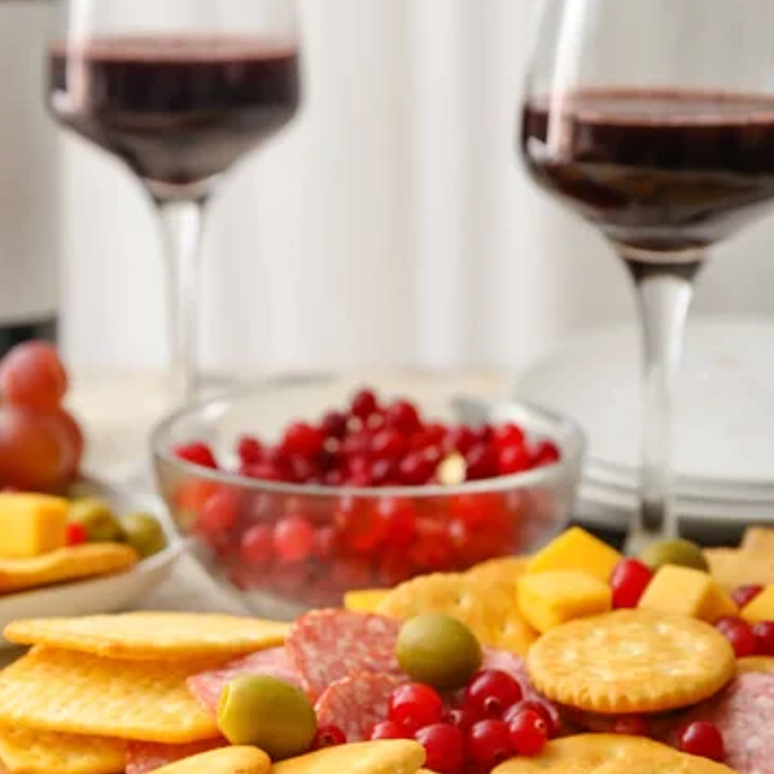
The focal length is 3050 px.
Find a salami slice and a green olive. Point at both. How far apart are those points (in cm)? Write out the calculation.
Salami slice: at (342, 648), depth: about 76.0 cm
Green olive: at (267, 716), depth: about 69.7 cm
Offset across the image: about 2.0 cm
Depth offset = 76.0 - 69.7 = 6.3 cm
Total distance = sqrt(offset across the image^2 + depth offset^2) = sqrt(2.0^2 + 6.3^2) = 6.6 cm
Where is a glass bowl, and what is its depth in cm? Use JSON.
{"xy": [355, 510], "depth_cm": 83.6}
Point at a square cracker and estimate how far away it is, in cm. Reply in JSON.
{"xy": [154, 635], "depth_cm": 74.8}
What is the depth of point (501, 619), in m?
0.80
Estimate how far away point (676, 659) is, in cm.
73.9
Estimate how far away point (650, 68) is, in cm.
84.2
